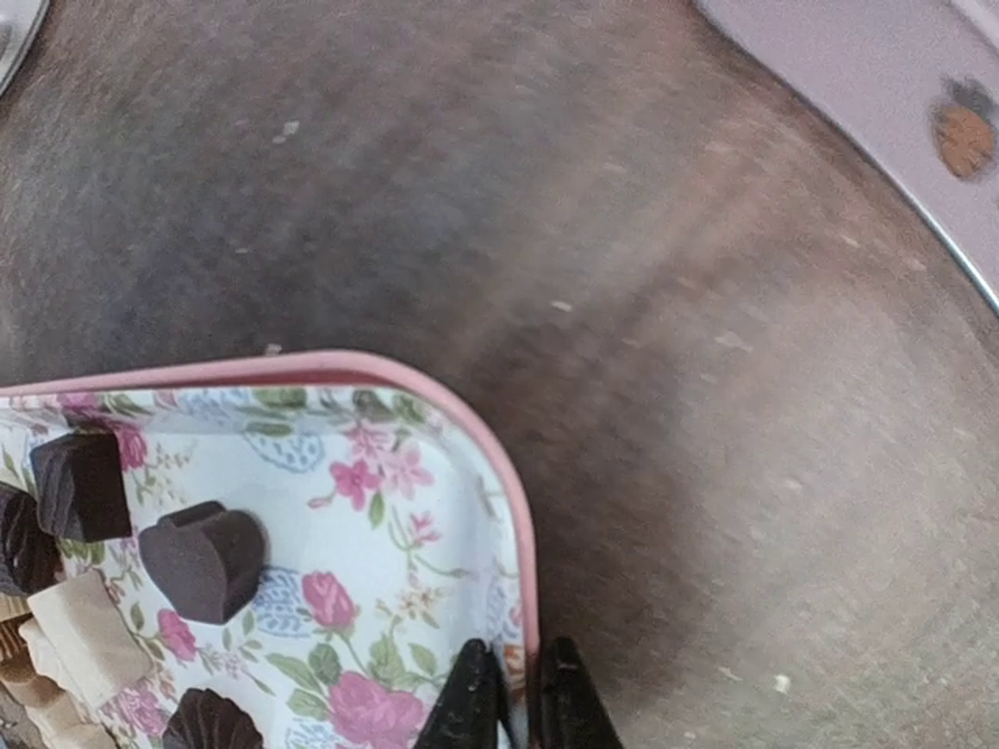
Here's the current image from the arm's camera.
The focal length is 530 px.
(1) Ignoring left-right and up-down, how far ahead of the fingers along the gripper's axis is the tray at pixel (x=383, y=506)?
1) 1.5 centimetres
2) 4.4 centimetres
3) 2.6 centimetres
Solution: 1) 1.5 centimetres
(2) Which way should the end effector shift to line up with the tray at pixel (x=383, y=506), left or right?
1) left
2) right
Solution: 1) left
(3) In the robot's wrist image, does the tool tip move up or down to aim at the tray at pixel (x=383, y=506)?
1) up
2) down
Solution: 1) up
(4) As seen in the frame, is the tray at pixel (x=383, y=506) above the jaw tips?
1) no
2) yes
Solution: 2) yes
